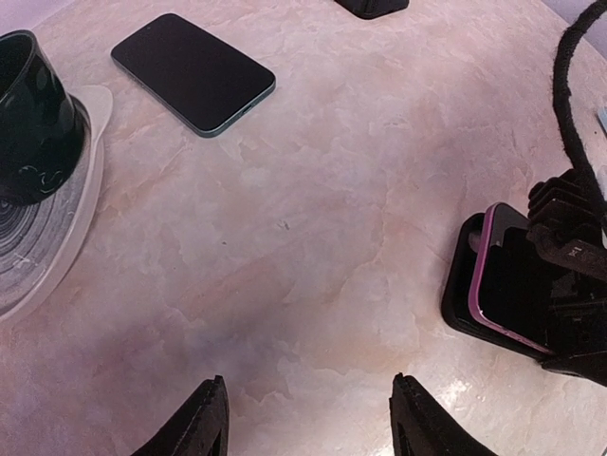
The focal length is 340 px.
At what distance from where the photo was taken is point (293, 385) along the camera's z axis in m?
0.163

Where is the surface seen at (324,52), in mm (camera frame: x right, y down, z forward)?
(17, -143, 247)

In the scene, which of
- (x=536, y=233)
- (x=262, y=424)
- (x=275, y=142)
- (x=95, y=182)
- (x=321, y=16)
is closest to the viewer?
(x=536, y=233)

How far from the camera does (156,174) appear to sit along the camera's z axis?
0.201 meters

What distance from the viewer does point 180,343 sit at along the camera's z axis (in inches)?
6.57

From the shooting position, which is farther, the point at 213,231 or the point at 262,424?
the point at 213,231

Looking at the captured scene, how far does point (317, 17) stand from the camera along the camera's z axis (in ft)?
0.871

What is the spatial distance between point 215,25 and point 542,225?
29.1 centimetres

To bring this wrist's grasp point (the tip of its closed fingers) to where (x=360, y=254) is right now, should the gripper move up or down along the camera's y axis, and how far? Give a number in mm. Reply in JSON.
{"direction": "up", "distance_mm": 36}

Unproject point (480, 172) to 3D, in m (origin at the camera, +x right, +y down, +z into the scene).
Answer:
(0.126, -0.040, 0.216)

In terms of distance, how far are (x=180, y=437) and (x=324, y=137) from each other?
19.3 cm

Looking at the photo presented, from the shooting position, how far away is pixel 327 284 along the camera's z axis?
18.3 centimetres

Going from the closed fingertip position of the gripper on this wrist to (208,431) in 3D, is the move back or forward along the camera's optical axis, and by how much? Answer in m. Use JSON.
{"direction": "back", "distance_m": 0.018}

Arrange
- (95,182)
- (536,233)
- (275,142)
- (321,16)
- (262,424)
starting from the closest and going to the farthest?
(536,233) → (262,424) → (95,182) → (275,142) → (321,16)

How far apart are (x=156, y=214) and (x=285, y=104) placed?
0.115 meters

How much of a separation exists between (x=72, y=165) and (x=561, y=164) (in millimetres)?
378

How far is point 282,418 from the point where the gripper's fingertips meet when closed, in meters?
0.080

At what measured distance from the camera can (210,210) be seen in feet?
0.638

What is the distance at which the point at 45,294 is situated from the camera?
15.6cm

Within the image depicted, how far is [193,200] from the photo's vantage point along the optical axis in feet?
0.643

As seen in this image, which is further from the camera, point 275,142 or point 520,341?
point 275,142

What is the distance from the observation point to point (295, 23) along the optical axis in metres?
0.260

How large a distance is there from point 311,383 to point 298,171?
12.4cm

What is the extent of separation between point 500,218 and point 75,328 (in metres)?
0.260

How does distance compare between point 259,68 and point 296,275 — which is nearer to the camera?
point 296,275

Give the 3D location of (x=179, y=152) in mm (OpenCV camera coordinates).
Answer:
(-82, -50, 207)

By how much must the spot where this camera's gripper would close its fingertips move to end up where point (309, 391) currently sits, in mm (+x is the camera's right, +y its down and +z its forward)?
(2, 35, 68)
